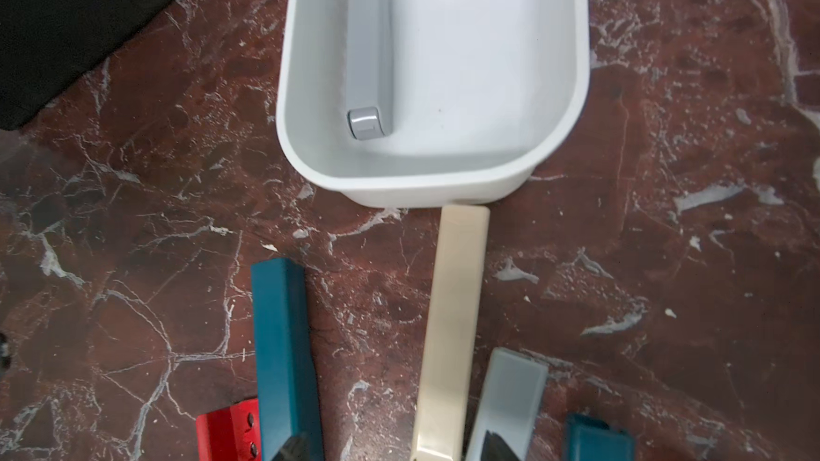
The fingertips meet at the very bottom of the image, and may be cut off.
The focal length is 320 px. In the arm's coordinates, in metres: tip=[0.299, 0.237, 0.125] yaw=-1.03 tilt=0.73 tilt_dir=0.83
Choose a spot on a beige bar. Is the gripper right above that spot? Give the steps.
Beige bar: at (438, 428)
Going straight down, the gripper lands at: (430, 407)
Error right in the image ≈ 0.005 m
Error up in the image ≈ -0.010 m
Image right, in the arm's axes = (cos(yaw), sin(yaw)) = (cos(-1.03), sin(-1.03)) = (0.515, -0.857)
Image up, in the arm's axes = (-sin(yaw), cos(yaw)) = (0.857, 0.515)
Move = error right × image right + error up × image up = 0.005 × (0.515, -0.857) + (-0.010) × (0.857, 0.515) = (-0.006, -0.009) m
Goal = tip + move = (0.299, 0.237) + (-0.006, -0.009) = (0.293, 0.228) m
Length of the move = √((-0.006)² + (-0.009)²) = 0.011 m
Lined up (within 0.02 m)? 0.011 < 0.02, so yes
